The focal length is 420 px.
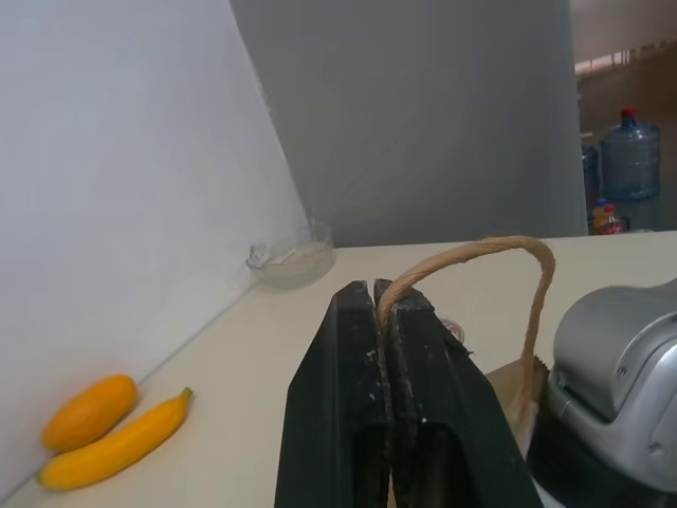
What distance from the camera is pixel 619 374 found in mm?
179

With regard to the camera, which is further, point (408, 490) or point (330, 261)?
point (330, 261)

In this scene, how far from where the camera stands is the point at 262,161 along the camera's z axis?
848mm

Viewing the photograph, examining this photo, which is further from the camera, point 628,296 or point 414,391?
point 628,296

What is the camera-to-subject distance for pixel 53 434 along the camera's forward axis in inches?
20.17

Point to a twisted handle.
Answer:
(499, 245)

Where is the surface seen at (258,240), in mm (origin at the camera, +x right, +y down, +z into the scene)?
(-157, -36, 833)

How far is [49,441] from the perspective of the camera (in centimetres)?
51.4

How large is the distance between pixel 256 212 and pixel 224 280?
6.08 inches

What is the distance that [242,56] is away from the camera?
813 mm

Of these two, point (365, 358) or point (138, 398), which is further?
point (138, 398)

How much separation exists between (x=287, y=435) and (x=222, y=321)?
0.69 metres

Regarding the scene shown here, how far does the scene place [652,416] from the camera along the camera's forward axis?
6.89 inches

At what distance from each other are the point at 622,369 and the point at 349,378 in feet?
0.56

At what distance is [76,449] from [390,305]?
1.920ft

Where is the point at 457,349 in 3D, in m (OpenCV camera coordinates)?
(0.020, 0.015, 0.069)

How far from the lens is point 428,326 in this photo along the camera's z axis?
73mm

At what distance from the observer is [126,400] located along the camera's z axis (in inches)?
21.65
